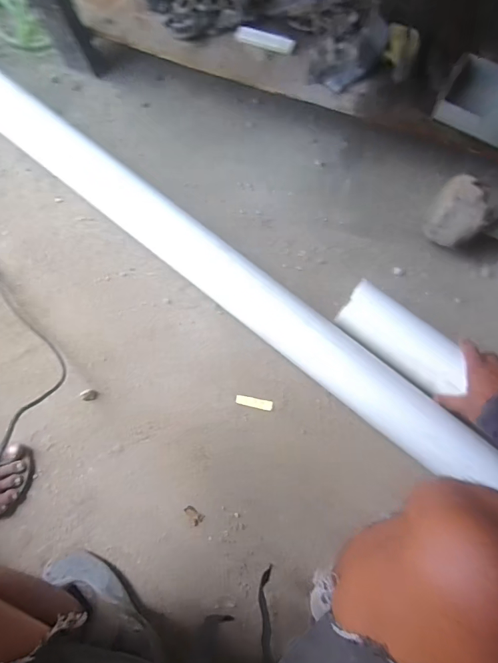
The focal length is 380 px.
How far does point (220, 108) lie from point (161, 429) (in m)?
0.633

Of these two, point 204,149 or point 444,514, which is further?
point 204,149

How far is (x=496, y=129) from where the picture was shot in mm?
640

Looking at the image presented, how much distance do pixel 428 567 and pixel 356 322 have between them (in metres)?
0.420

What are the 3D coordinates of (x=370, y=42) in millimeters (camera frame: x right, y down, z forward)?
(204, -485, 645)

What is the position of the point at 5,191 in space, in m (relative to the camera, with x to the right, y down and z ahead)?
(-0.477, -0.273, 0.752)

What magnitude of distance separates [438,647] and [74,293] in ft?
2.281

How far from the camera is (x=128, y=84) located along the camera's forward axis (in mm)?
787

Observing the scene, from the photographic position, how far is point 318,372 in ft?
1.980

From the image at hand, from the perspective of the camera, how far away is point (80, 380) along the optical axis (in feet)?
2.214

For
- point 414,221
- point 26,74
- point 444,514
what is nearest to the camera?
point 444,514

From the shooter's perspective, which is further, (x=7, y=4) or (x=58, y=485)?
(x=7, y=4)

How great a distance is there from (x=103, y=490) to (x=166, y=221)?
45.8cm

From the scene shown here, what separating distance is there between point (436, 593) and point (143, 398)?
53.7cm

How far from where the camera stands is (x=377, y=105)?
2.235 ft

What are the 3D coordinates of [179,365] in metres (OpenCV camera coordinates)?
(-0.123, 0.061, 0.686)

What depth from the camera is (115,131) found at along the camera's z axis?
0.788m

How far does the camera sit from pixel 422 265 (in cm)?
70.6

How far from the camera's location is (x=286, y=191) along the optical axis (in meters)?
0.746

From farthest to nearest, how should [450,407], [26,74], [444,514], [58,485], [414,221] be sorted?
[26,74] > [414,221] > [58,485] > [450,407] > [444,514]

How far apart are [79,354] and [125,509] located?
27.5 cm

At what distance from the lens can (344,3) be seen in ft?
2.194

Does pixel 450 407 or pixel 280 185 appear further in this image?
pixel 280 185
